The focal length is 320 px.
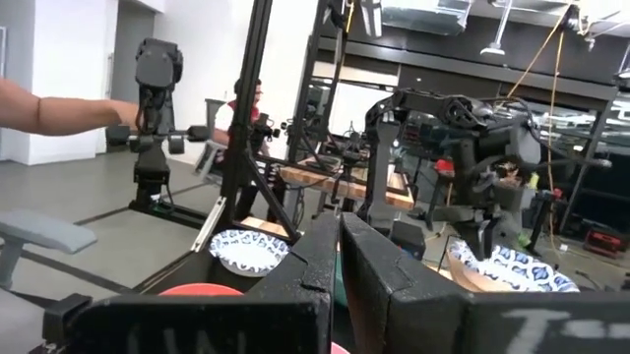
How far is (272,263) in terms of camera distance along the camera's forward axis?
0.680 meters

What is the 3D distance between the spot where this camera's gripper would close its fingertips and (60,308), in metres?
0.481

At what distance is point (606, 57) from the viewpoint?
326.3 cm

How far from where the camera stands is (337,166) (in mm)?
1958

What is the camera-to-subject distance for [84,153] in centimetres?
368.3

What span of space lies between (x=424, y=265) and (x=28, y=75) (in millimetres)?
4233

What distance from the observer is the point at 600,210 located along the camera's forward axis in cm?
344.0

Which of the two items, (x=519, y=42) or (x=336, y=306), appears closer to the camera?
(x=336, y=306)

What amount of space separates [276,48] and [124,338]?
12.551ft

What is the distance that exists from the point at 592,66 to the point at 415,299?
4518 mm

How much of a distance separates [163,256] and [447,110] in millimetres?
2172

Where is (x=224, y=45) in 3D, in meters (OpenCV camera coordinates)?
(-1.024, -1.508, 3.708)

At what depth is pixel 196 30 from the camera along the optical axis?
12.319 feet

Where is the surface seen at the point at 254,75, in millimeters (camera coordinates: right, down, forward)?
(-139, -238, 759)

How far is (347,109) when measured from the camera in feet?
12.220

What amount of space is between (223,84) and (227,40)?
501 mm

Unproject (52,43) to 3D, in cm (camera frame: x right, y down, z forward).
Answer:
(-257.9, -130.1, 313.0)

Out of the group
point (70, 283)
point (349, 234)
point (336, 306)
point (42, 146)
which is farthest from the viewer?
point (42, 146)

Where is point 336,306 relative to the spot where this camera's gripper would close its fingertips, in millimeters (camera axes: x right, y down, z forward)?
(33, 227, 485)

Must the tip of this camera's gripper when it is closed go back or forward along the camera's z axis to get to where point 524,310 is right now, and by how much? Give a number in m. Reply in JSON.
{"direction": "back", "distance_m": 0.075}

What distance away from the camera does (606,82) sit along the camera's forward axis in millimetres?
3307

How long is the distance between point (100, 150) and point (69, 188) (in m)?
1.024

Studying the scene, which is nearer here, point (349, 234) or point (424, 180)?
point (349, 234)

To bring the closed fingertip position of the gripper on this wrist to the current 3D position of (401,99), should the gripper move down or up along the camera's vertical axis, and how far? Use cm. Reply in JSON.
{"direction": "up", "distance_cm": 18.5}

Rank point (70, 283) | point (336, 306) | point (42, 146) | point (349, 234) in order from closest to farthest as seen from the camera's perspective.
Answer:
point (349, 234) → point (336, 306) → point (70, 283) → point (42, 146)

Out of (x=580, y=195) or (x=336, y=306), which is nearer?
(x=336, y=306)

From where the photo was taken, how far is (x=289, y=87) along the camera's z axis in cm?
359.6
